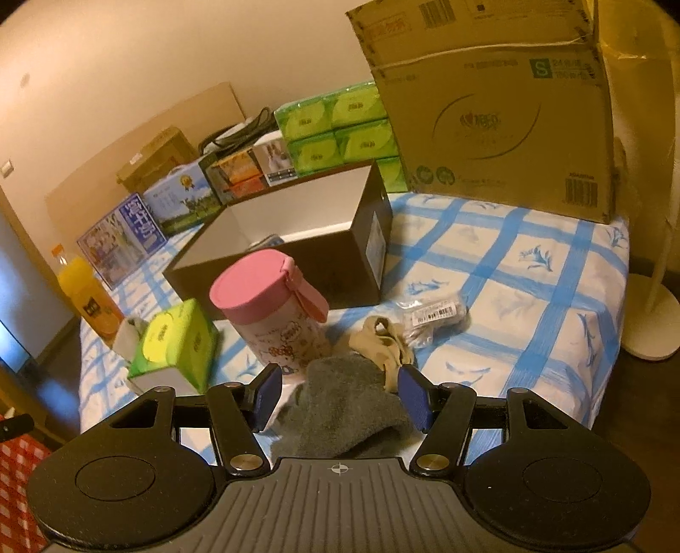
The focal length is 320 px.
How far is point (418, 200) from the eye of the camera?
0.583m

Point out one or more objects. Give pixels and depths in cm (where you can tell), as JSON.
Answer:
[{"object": "grey sock", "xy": [344, 410], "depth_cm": 25.3}, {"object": "pink-lidded cup", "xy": [272, 314], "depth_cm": 30.7}, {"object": "open dark box", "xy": [297, 238]}, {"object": "beige sock", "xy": [384, 340], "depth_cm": 33.7}, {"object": "desk", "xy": [510, 272], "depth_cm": 37.3}]

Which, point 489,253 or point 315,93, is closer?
point 489,253

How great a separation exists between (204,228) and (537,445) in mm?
631

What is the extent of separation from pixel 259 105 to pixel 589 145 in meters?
1.817

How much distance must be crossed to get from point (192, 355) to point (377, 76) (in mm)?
556

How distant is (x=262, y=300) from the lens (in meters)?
0.294

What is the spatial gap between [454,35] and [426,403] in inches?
19.18

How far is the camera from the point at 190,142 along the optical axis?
159.8cm

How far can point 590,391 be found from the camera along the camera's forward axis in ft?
0.818

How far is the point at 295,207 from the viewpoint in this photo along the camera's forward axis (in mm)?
617

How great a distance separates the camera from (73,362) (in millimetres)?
1821

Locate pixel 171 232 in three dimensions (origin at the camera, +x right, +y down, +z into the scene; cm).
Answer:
(-61.3, -22.3, 103.3)

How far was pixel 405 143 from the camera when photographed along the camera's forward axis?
55.9cm

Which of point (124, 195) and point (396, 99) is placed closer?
point (396, 99)

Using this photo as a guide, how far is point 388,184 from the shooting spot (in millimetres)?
653

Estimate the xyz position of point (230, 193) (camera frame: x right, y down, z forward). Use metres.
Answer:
(-0.342, -0.313, 0.928)

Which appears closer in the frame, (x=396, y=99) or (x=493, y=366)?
(x=493, y=366)
